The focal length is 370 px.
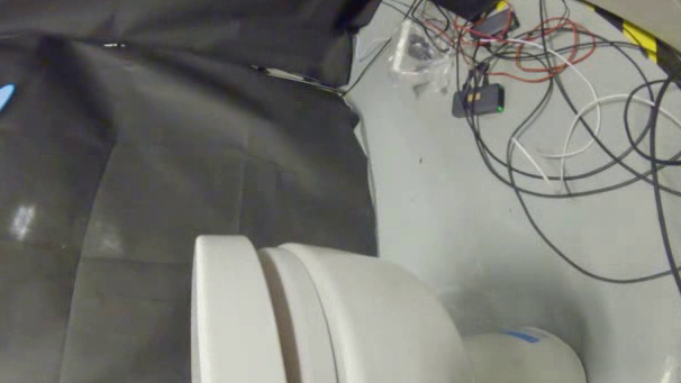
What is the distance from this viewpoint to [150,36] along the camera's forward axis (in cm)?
88.6

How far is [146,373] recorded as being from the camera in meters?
0.510

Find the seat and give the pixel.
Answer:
(293, 340)

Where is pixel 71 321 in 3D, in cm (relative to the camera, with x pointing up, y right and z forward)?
(-23.3, -49.1, 49.7)

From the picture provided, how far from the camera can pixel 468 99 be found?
0.595 meters

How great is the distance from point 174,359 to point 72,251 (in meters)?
0.320

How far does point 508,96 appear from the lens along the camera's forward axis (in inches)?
20.47

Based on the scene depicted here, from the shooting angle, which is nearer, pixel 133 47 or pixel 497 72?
pixel 497 72

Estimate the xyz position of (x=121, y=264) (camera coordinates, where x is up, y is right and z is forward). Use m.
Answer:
(-0.136, -0.418, 0.604)

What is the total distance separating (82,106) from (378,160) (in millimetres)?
761

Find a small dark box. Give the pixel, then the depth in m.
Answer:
(480, 101), 0.563 m

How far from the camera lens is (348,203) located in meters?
0.897

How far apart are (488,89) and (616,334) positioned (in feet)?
1.448

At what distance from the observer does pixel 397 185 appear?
31.74 inches

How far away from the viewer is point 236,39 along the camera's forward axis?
98.7 centimetres

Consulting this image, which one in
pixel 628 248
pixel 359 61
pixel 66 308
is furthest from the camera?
pixel 359 61

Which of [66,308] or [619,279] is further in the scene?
[66,308]

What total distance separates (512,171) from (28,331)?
0.872 meters

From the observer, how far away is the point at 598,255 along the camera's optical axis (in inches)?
13.78
